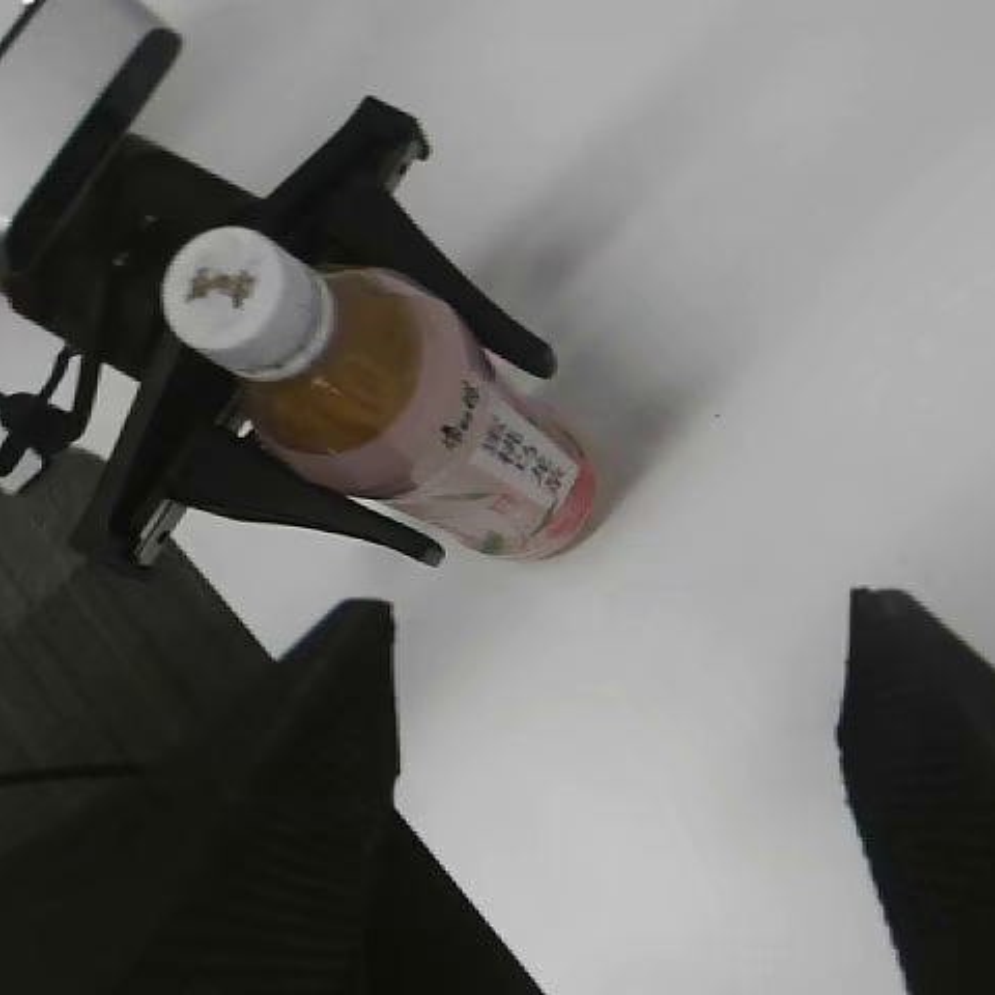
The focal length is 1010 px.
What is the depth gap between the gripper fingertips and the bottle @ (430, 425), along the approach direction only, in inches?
Roughly 5.9 in.
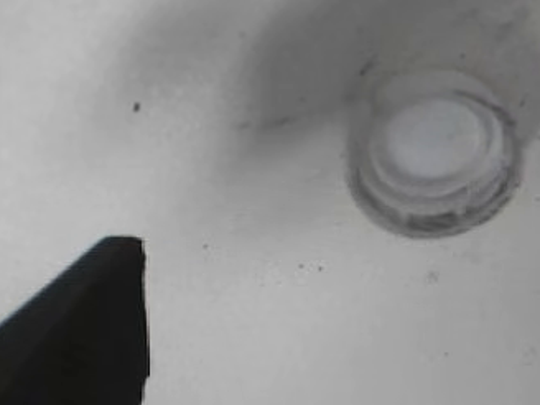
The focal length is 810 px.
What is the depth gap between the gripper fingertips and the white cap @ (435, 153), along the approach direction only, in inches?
Roughly 1.2 in.
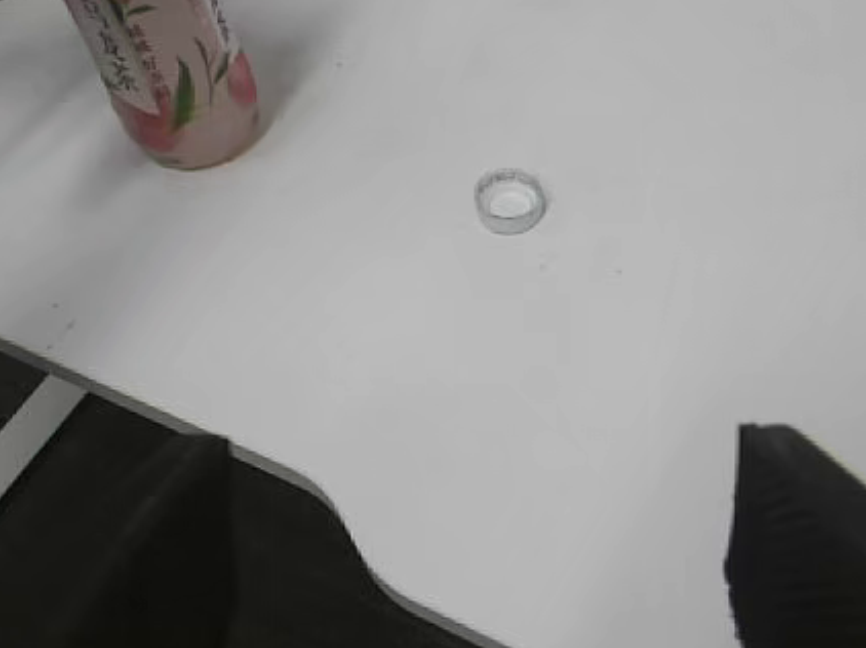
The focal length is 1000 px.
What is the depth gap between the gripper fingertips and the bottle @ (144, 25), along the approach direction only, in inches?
Roughly 12.0 in.
